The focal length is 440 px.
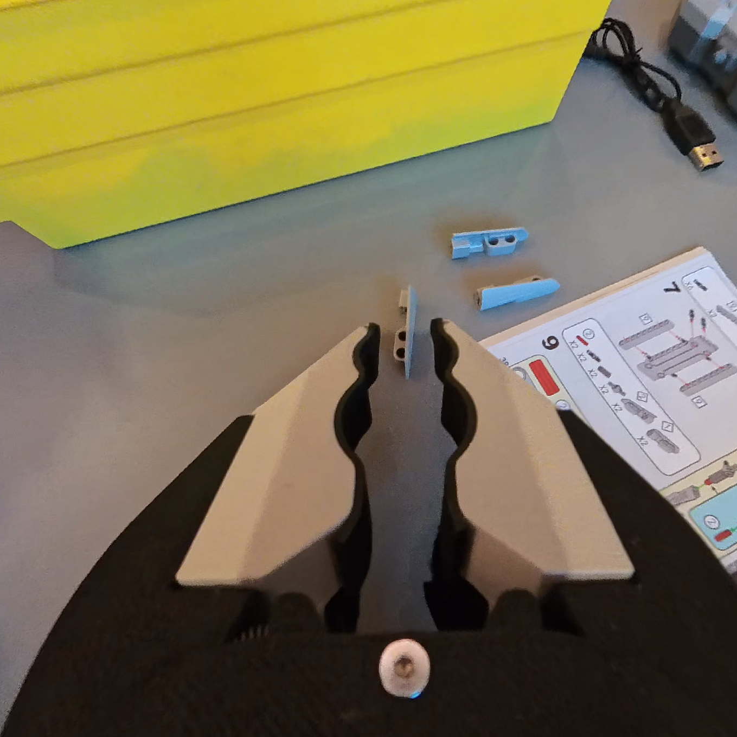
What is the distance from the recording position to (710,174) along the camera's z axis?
0.695ft

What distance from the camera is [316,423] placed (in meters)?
0.094

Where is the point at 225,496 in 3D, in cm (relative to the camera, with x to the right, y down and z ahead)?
(-2.4, 2.2, 7.9)

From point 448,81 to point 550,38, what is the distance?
47 millimetres

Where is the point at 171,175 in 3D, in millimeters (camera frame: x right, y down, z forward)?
(-83, -84, 199)

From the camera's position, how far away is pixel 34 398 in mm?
197

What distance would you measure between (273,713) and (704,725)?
45mm

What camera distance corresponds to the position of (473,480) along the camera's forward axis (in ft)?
0.254

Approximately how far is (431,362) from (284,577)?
132mm

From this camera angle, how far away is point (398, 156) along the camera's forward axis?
22.5cm

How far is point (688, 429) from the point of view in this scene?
160 millimetres

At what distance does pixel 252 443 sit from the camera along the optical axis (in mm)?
90

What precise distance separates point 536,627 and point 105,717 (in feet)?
0.170

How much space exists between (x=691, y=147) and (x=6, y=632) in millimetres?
361

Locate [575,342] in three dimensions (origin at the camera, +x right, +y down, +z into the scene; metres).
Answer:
(0.092, -0.012, 0.182)

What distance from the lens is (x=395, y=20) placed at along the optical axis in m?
0.158

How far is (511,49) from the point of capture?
0.182m
